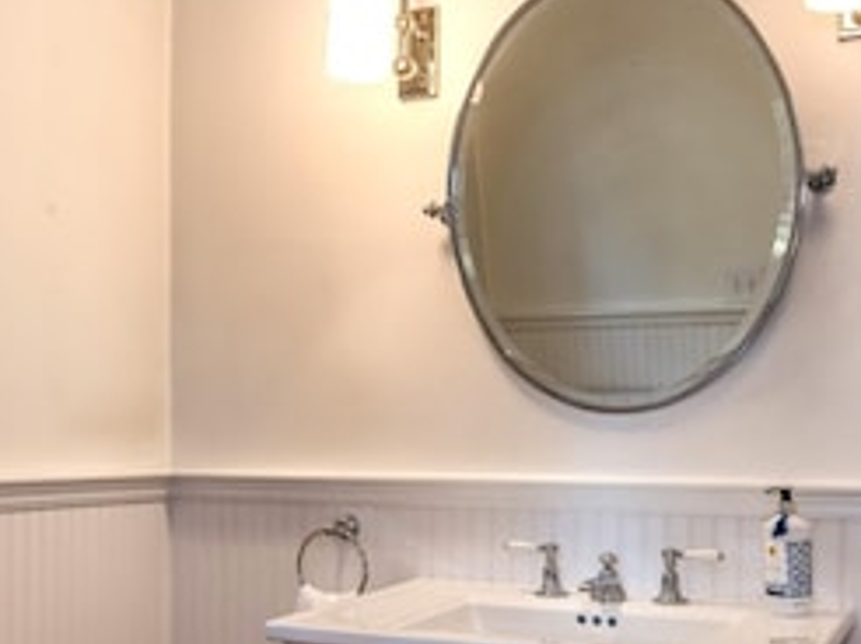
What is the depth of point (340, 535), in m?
2.379
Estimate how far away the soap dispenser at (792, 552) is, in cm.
193.8
